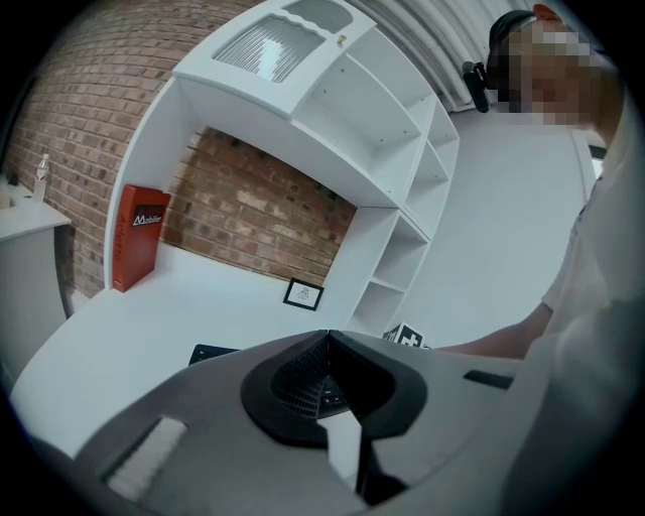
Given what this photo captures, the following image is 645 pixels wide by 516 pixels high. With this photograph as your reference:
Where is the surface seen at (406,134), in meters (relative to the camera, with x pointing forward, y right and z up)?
(0.468, 0.323, 0.482)

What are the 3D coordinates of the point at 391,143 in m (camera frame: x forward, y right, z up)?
(0.550, 0.291, 0.494)

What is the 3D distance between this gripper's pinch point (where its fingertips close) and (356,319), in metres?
0.69

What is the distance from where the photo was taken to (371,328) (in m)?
0.71

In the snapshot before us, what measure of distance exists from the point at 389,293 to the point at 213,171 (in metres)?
0.91

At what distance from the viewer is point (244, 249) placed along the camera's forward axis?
0.58 m

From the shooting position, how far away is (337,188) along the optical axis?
557mm

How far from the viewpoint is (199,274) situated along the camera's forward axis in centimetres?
44.9

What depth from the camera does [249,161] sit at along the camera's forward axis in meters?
0.49

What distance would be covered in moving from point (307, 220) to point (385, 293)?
20.22 inches

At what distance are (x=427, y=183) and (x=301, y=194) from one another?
0.65 meters

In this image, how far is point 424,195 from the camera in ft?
2.22

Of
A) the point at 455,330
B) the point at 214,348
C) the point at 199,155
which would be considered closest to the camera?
the point at 214,348

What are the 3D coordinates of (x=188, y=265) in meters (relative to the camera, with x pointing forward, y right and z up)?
(0.427, -0.475, -0.035)

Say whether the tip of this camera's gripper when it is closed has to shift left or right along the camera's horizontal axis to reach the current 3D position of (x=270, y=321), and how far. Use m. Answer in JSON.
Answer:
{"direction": "left", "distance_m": 0.213}

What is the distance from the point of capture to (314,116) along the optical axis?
46.8 cm

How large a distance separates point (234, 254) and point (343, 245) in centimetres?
46.2

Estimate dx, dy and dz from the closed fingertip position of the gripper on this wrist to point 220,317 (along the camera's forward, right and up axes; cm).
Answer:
(29.9, -34.1, -14.5)

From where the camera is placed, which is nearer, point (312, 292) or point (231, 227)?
point (231, 227)

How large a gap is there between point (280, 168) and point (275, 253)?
0.35 m

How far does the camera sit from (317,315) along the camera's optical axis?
645 mm

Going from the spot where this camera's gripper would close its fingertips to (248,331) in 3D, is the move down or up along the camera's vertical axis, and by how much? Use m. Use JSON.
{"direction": "down", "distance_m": 0.195}

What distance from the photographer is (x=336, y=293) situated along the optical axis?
0.61 metres

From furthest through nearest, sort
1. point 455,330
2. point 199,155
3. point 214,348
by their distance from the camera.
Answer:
point 455,330
point 199,155
point 214,348

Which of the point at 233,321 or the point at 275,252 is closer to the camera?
the point at 233,321

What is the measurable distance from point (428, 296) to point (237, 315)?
859mm
